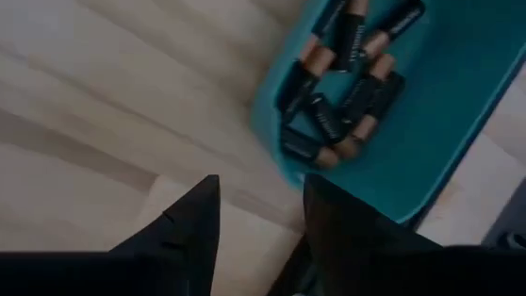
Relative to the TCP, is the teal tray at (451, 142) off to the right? yes
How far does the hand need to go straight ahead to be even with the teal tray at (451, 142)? around 5.8 centimetres
